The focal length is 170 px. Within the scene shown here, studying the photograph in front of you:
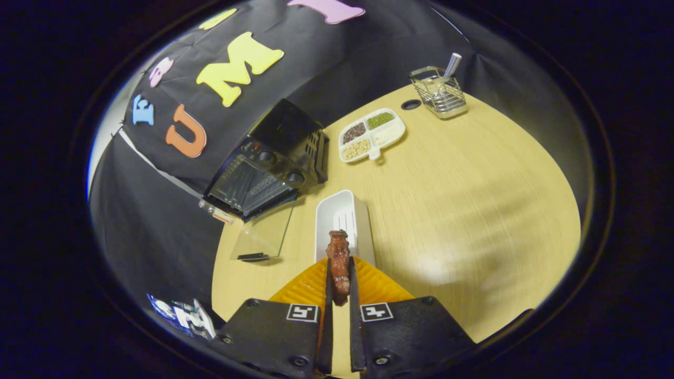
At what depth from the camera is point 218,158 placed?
65.9 cm

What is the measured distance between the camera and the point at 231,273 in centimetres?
41.2

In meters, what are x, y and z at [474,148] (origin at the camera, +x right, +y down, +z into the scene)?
(0.215, -0.081, 0.201)

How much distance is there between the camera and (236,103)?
483 mm

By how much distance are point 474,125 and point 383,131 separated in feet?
0.660

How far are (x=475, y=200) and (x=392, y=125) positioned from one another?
25.2cm

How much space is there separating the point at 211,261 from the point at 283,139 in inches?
33.30

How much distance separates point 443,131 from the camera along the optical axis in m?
0.259

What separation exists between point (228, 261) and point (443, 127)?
79.2 cm

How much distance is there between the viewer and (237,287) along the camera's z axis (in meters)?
0.349

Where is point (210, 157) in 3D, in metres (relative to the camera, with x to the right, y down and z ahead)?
(-0.659, -0.198, 0.644)

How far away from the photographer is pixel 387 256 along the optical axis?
0.203m

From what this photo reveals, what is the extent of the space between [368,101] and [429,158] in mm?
428

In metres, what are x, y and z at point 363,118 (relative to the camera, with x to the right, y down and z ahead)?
(0.059, -0.228, 0.420)

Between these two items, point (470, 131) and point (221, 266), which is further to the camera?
point (221, 266)

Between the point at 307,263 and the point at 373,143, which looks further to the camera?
the point at 373,143

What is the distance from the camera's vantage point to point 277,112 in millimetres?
327

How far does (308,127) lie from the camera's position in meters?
0.415

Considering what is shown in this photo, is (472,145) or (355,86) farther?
(355,86)

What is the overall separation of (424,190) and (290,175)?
23.9cm

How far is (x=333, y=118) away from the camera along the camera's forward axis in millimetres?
585

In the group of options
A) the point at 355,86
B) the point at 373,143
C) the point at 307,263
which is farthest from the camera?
the point at 355,86

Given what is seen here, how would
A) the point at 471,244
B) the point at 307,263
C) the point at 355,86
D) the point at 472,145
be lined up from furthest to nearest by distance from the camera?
the point at 355,86 > the point at 307,263 > the point at 472,145 > the point at 471,244
